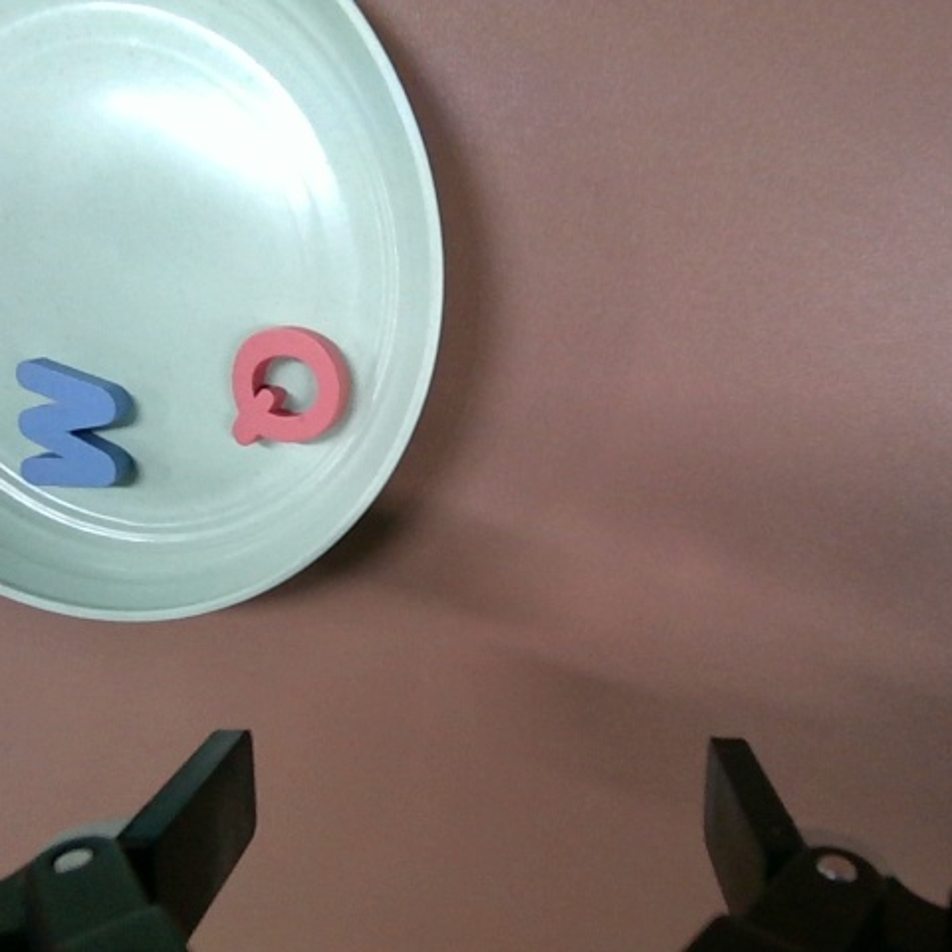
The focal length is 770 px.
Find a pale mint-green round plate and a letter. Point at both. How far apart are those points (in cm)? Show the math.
Pale mint-green round plate: at (137, 187), depth: about 21.6 cm
Letter: at (84, 405), depth: about 22.5 cm
Gap in the image plane: about 6.4 cm
Depth gap = 22.5 - 21.6 = 0.9 cm
Straight-line distance = sqrt(gap in the image plane^2 + depth gap^2) = sqrt(6.4^2 + 0.9^2) = 6.5 cm
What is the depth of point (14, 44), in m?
0.209
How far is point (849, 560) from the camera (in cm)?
23.1
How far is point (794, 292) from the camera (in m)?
0.212
